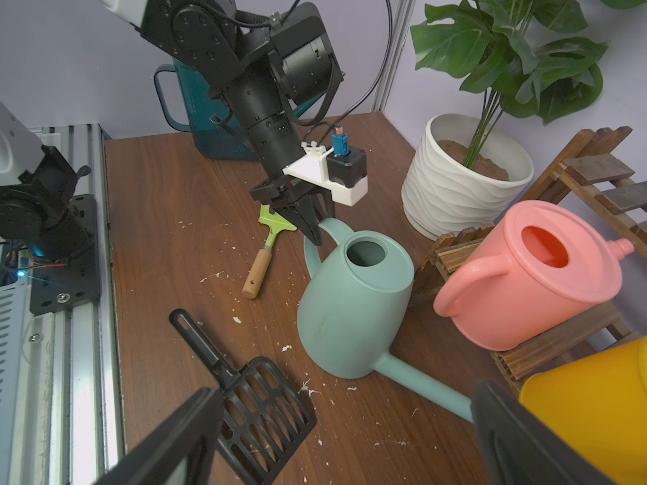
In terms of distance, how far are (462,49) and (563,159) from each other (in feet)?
0.534

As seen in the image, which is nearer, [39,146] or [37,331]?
[39,146]

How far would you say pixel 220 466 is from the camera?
315 mm

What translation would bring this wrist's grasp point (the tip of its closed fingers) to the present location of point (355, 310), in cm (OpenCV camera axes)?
(2.8, 1.4, 18.3)

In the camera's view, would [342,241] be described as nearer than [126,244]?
Yes

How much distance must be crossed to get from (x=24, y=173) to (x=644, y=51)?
79.2 cm

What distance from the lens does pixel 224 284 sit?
43.7 centimetres

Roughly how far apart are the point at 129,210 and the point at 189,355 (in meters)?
0.279

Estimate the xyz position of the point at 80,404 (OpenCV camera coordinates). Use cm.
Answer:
(-28.5, 17.7, 33.6)

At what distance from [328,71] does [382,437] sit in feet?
1.340

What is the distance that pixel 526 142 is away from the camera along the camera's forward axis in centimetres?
52.0

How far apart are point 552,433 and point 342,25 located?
0.824 meters

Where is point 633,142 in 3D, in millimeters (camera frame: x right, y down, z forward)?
(469, -141, 385)

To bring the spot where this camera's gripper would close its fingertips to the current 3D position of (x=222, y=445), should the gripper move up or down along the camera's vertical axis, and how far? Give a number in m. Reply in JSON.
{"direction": "down", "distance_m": 0.162}

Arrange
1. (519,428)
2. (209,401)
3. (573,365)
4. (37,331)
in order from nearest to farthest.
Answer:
1. (519,428)
2. (209,401)
3. (573,365)
4. (37,331)

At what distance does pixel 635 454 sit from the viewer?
0.493ft

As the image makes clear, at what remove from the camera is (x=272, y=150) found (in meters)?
0.301

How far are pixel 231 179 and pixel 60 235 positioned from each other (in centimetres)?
27.5

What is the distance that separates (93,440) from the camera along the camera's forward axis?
31.9 centimetres

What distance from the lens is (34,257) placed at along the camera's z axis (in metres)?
0.399

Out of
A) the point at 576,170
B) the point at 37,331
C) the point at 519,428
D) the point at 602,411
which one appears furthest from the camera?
the point at 37,331

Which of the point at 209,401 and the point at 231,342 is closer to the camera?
the point at 209,401

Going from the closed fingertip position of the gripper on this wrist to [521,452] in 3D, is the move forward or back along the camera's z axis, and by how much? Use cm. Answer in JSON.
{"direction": "back", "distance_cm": 3.2}

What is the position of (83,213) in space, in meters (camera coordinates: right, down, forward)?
(-0.394, -0.045, 0.472)

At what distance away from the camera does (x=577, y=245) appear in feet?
0.699

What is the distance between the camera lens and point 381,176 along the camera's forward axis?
658 millimetres

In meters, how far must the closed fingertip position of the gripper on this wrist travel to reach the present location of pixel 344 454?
0.310
